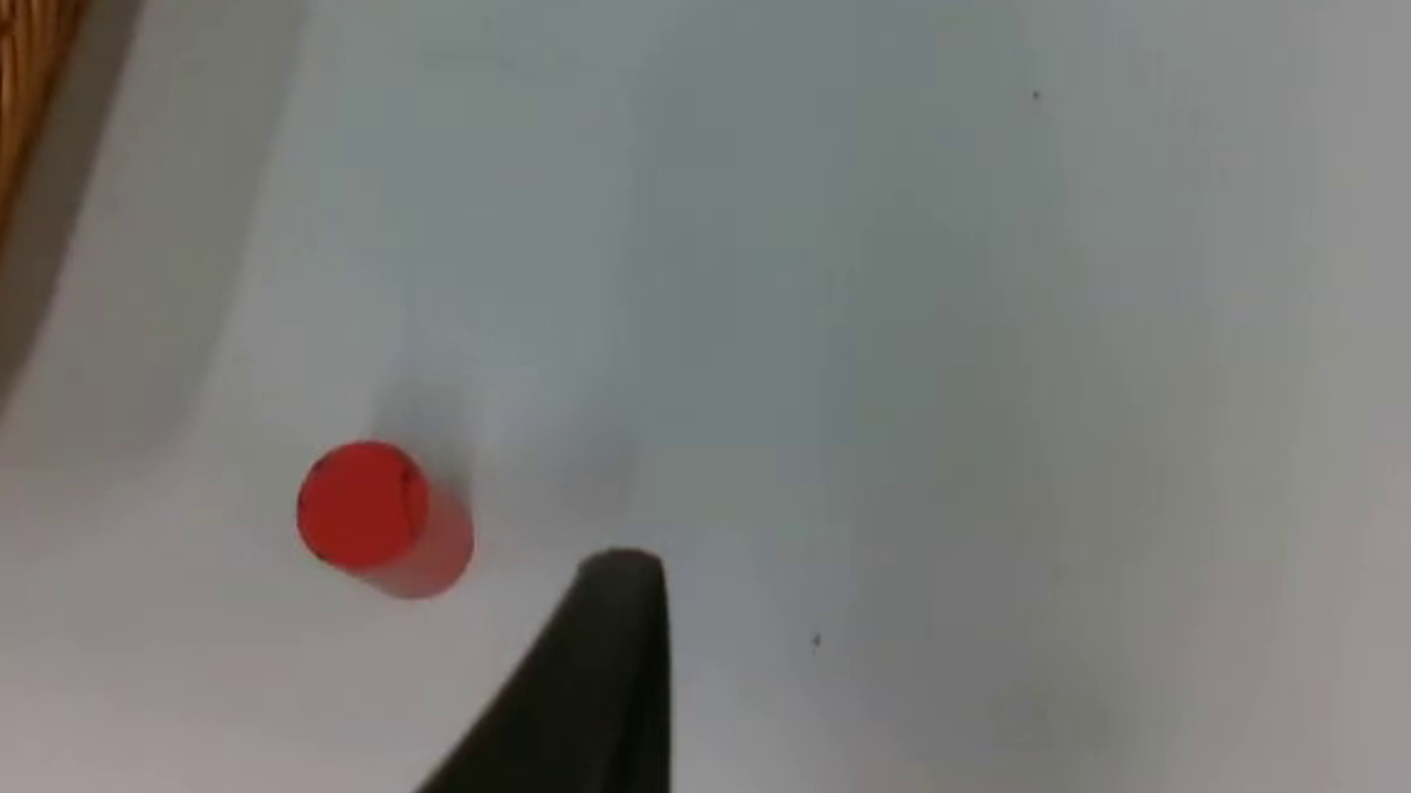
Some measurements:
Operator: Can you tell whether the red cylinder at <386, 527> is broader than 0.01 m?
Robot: yep
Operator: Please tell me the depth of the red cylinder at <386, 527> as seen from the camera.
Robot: 33.1 cm
